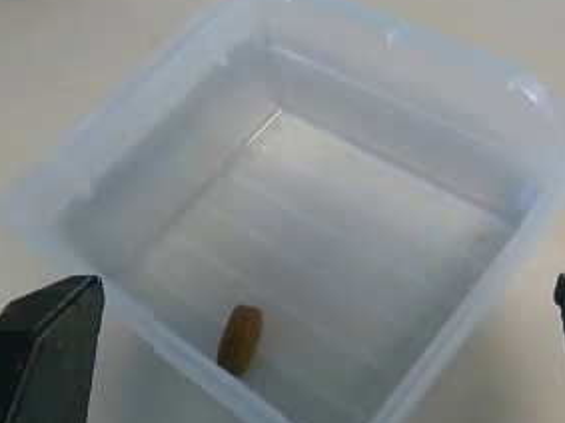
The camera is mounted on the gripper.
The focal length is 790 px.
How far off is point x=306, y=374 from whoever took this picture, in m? ~0.204 meters.
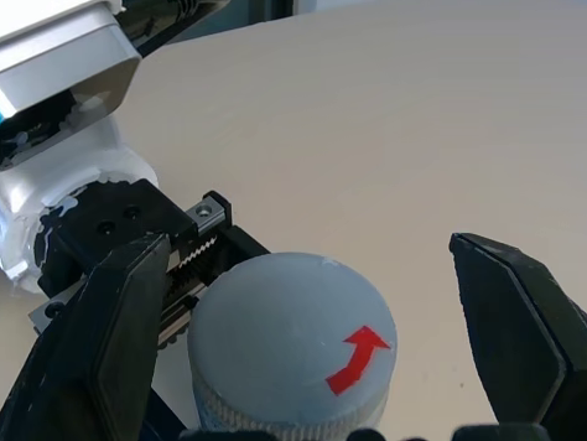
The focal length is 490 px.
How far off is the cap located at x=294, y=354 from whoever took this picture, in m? ~0.118 meters.
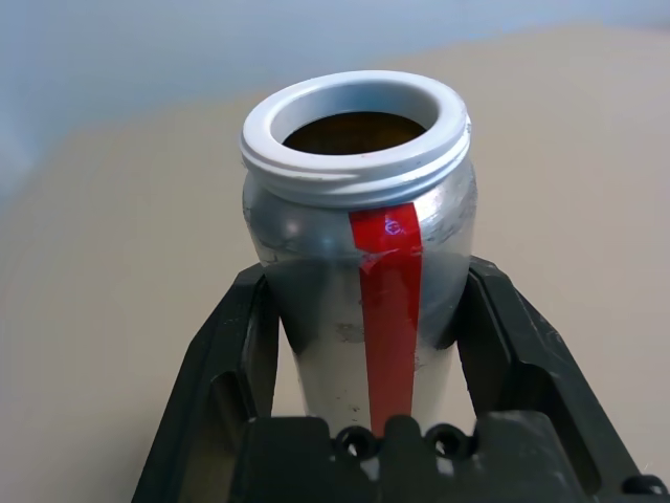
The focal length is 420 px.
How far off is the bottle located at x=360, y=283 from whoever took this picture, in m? ~0.080 meters.
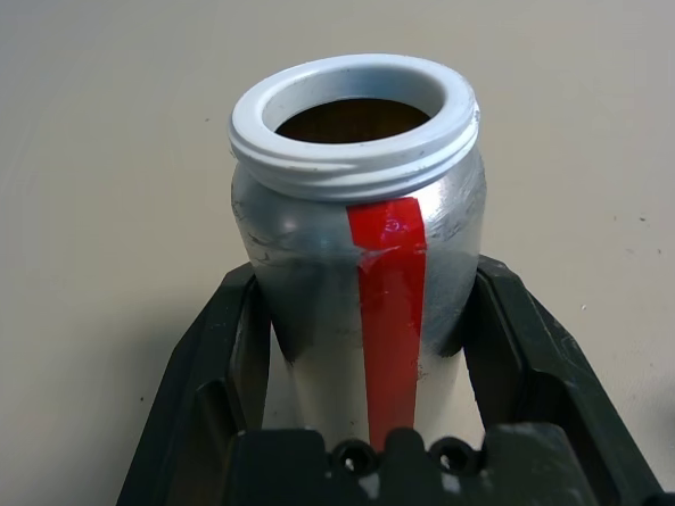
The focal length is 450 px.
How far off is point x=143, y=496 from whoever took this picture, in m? ~0.062 meters.
